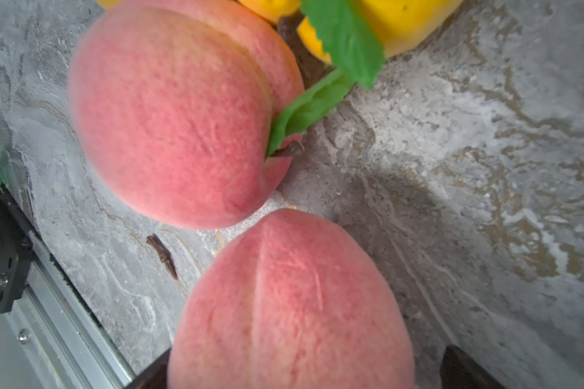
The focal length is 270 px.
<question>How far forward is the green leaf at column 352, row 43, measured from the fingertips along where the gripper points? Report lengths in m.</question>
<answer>approximately 0.009 meters</answer>
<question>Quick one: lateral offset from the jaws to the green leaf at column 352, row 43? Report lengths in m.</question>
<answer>right 0.008 meters</answer>
